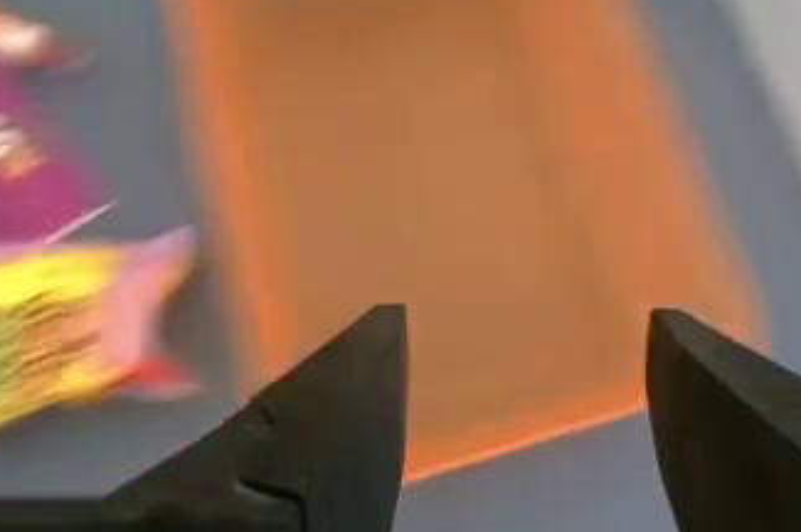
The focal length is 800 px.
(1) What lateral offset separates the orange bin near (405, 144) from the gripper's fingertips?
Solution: The lateral move that lines the hand up with the orange bin near (405, 144) is 30 millimeters left.
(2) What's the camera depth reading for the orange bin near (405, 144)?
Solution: The z-distance from the camera to the orange bin near (405, 144) is 282 millimeters.
